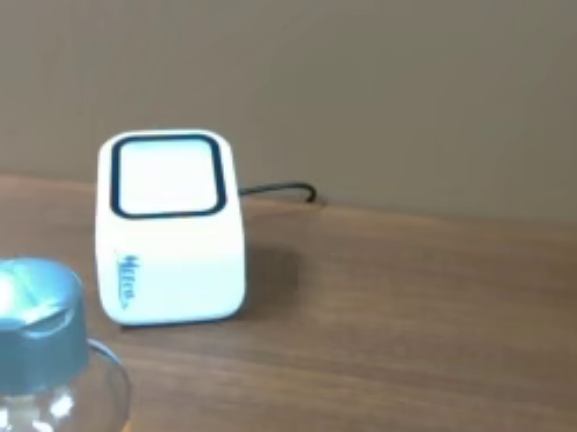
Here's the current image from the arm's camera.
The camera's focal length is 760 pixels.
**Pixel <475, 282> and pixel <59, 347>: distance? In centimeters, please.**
38.6 cm.

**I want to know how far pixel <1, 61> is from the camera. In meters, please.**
0.655 m.

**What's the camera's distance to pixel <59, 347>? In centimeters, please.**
19.4 cm.

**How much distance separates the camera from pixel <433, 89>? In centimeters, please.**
58.7 cm.

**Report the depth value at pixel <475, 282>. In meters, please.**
0.529 m.

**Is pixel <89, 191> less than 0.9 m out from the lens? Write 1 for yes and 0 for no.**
1

